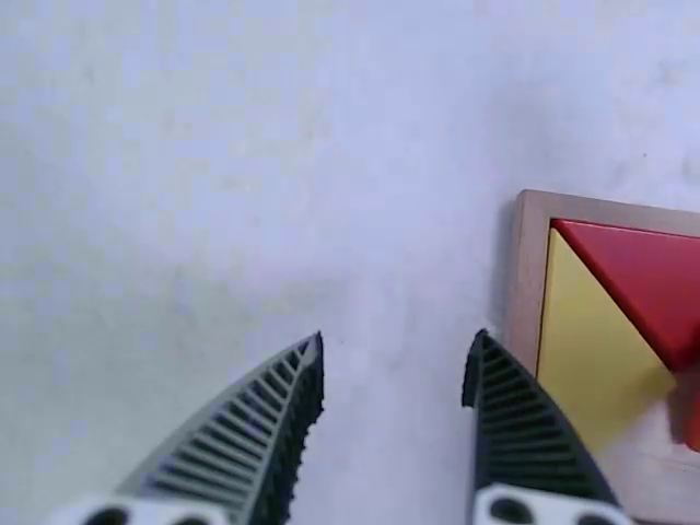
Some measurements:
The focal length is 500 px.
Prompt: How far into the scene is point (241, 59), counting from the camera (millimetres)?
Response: 174 millimetres.

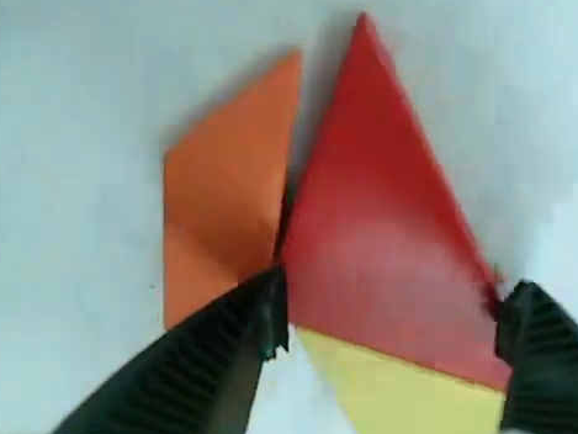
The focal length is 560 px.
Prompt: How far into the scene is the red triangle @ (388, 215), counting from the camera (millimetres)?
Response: 127 millimetres.

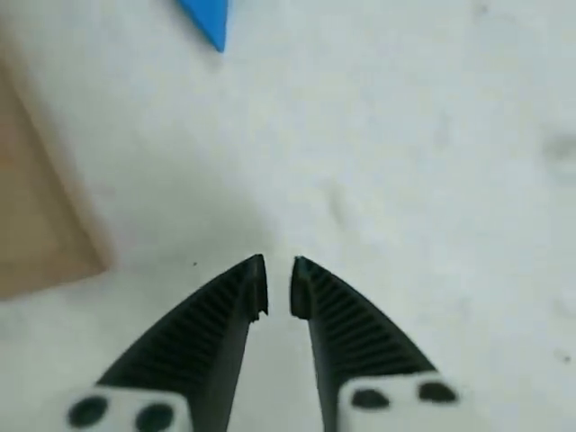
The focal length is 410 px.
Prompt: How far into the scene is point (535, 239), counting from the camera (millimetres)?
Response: 141 millimetres.

